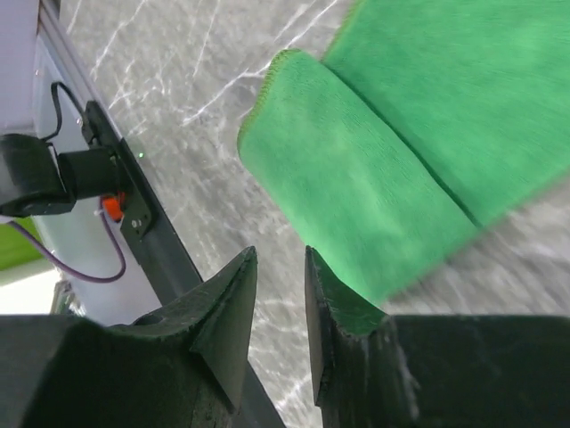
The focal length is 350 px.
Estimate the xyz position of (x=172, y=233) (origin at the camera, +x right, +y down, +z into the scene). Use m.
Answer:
(-0.148, 0.026, 0.433)

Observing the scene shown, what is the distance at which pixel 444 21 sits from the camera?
0.182m

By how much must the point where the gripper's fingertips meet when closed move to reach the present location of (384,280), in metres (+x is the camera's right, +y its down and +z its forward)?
(0.061, 0.023, 0.062)

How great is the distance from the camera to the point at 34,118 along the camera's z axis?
68.5cm

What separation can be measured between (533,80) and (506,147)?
0.033 m

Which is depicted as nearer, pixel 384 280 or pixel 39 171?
pixel 384 280

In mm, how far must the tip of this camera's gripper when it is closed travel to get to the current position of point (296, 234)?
148

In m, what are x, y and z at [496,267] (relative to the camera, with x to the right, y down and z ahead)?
(0.117, 0.031, 0.199)

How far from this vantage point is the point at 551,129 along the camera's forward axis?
16.5cm

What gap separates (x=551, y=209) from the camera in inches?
6.91

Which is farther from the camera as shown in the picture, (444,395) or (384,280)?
(384,280)

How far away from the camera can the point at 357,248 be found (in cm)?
22.1

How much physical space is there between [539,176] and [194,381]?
0.605ft

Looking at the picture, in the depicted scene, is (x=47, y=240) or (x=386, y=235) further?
(x=47, y=240)

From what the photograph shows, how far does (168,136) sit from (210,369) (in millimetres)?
359

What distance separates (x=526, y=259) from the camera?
0.188 metres

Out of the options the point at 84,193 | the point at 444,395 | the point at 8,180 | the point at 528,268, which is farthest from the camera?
the point at 84,193

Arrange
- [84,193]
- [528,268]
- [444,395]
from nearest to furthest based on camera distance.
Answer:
[444,395], [528,268], [84,193]

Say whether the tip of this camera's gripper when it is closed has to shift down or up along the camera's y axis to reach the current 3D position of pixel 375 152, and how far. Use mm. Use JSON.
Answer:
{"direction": "up", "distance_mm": 54}

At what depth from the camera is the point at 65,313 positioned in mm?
860

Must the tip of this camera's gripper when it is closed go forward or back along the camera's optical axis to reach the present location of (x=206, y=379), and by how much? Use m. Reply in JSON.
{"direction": "back", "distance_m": 0.080}

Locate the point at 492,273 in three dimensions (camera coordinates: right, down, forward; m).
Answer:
(0.116, 0.035, 0.201)

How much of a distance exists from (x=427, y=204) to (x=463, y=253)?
0.045 meters

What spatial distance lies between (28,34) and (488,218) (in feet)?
2.321

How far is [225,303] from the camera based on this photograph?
0.289 ft

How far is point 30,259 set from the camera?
1011 millimetres

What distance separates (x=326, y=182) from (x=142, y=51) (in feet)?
0.956
